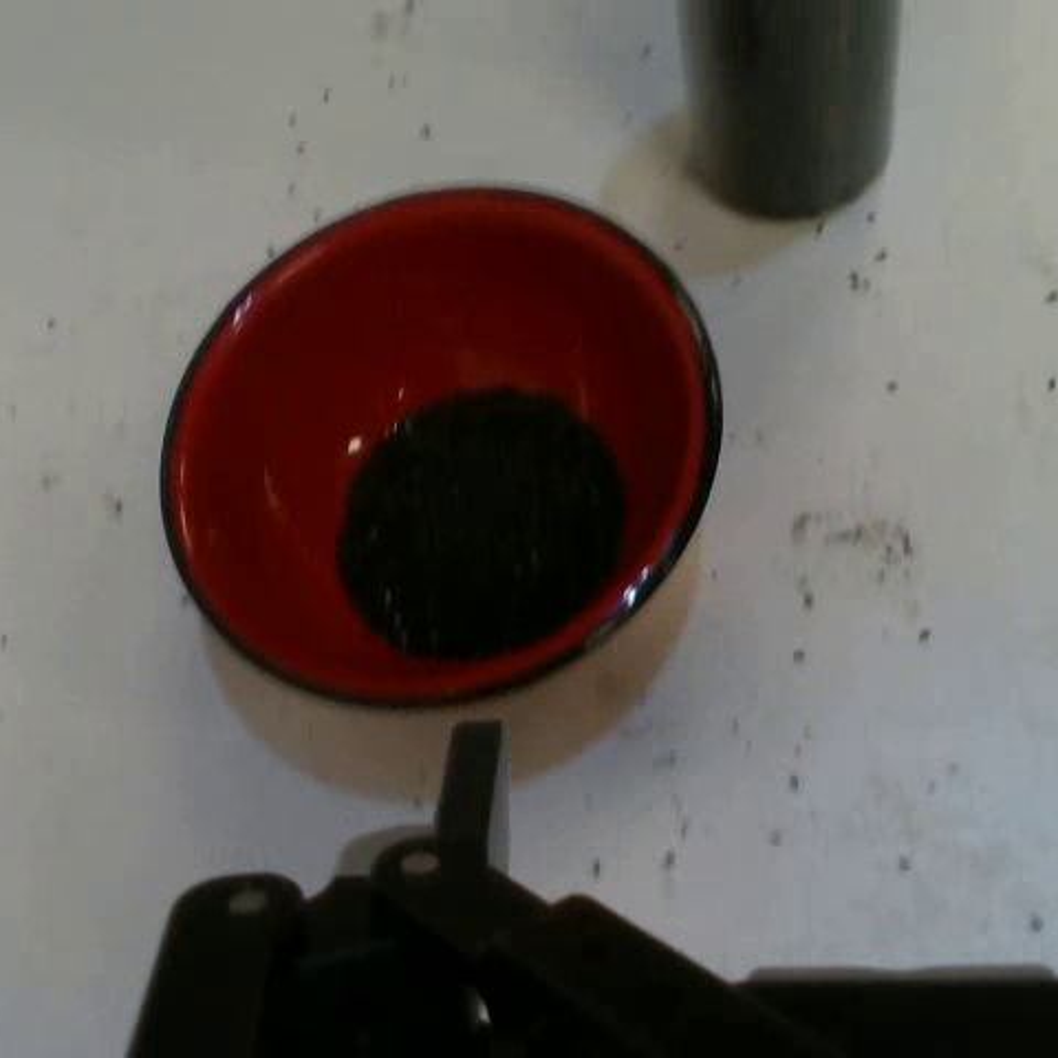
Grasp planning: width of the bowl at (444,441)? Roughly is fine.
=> 16 cm.
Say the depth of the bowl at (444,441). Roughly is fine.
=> 42 cm.
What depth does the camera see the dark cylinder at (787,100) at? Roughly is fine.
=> 39 cm.
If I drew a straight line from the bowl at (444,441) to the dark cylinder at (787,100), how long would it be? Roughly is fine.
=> 14 cm.
